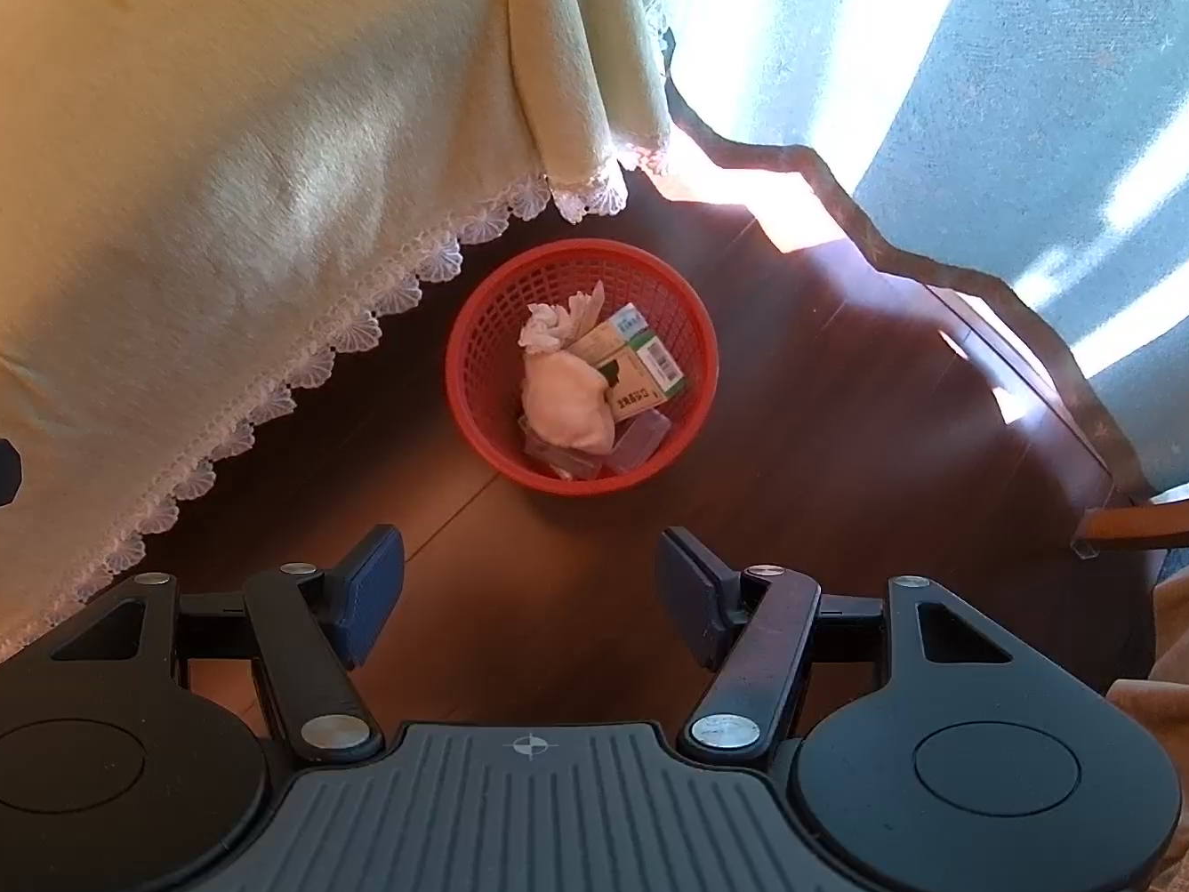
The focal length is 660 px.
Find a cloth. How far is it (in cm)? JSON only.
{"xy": [172, 80], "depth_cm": 37.7}
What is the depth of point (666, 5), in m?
0.513
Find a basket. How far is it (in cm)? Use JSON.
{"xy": [484, 353], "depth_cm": 53.0}
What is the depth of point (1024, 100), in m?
0.365
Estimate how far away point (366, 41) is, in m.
0.390
